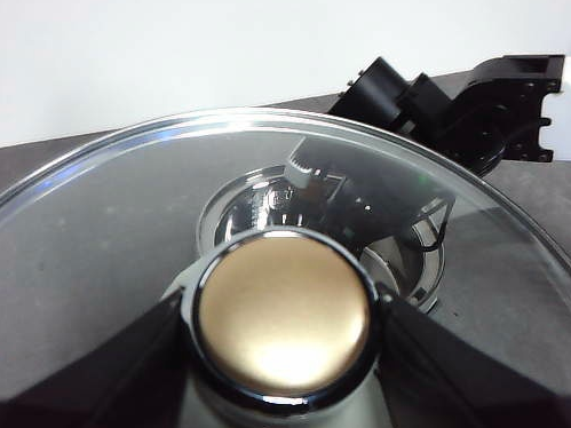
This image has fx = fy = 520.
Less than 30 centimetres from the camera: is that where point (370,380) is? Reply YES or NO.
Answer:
YES
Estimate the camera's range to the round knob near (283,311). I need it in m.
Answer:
0.105 metres
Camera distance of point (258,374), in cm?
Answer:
9.8 centimetres
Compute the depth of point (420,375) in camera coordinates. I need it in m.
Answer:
0.094 metres
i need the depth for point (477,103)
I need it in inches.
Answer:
13.8 inches
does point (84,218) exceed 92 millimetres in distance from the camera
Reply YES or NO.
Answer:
YES
